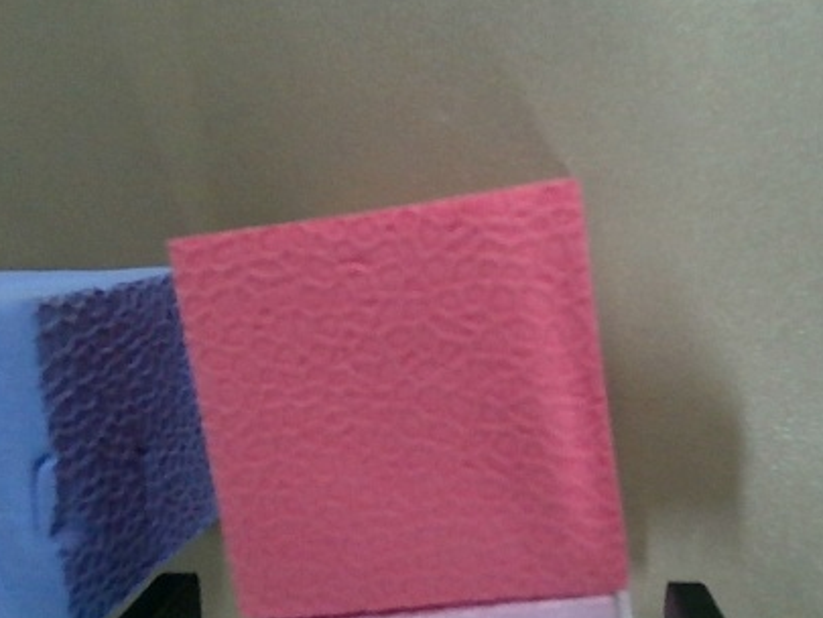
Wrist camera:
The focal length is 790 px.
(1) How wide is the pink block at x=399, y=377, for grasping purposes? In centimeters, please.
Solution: Maybe 5.8 cm.
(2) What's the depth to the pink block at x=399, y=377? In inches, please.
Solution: I'd say 4.3 in.
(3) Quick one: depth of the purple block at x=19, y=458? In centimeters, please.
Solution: The purple block at x=19, y=458 sits about 12.1 cm away.
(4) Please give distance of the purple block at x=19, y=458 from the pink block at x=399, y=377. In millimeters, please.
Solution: Approximately 62 mm.
